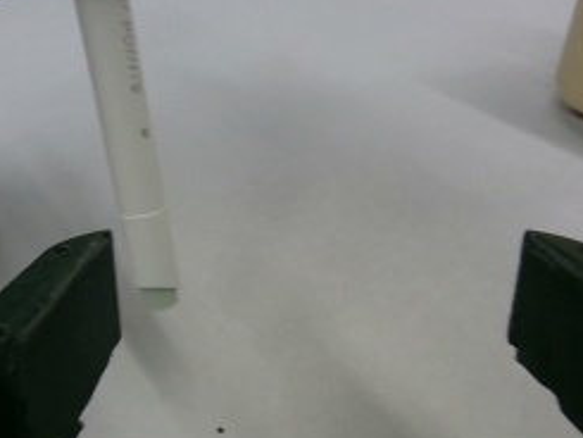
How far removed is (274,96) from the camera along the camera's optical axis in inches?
10.90

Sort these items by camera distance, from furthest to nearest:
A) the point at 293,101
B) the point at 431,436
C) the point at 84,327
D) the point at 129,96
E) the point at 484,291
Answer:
the point at 293,101, the point at 484,291, the point at 431,436, the point at 129,96, the point at 84,327

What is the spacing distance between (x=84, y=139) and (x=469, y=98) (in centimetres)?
19.7

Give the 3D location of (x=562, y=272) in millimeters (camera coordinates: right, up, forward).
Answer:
(44, -9, 86)

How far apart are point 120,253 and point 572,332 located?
0.169 metres

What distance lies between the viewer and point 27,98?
304 millimetres

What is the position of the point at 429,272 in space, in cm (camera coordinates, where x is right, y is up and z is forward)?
(4.9, -1.9, 18.6)

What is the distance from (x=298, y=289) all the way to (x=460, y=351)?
0.189 ft

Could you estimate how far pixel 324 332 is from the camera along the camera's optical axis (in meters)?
0.173

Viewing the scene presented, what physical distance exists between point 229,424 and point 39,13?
375mm

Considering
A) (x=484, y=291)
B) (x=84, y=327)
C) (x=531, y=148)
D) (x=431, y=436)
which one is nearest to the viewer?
(x=84, y=327)

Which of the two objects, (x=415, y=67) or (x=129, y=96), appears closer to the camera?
(x=129, y=96)

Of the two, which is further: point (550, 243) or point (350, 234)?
point (350, 234)

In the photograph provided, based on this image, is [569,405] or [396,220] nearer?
[569,405]

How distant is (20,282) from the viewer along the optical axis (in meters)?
0.075

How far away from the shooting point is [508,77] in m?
0.267

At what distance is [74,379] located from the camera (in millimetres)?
75

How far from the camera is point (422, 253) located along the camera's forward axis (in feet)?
0.633

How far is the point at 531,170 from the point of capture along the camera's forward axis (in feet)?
0.717

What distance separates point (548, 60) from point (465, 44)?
45mm

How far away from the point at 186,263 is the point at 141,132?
0.277 ft

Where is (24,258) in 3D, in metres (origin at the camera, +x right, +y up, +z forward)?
(-0.111, -0.016, 0.210)

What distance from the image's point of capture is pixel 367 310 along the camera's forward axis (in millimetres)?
177
